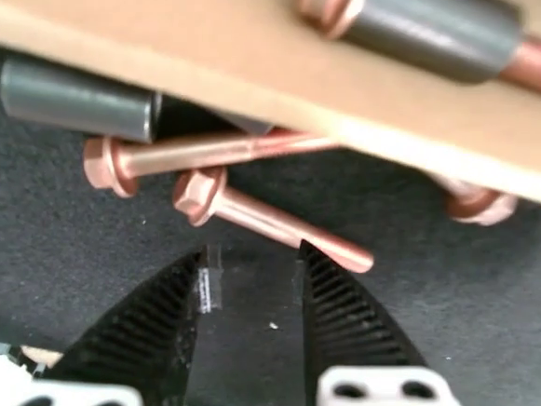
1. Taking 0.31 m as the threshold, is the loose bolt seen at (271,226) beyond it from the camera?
no
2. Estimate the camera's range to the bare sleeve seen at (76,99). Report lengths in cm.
roughly 9 cm
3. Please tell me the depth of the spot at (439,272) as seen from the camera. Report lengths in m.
roughly 0.14 m
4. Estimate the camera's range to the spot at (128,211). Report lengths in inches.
roughly 6 in
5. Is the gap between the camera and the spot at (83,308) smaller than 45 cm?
yes
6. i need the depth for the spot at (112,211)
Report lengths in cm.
roughly 14 cm
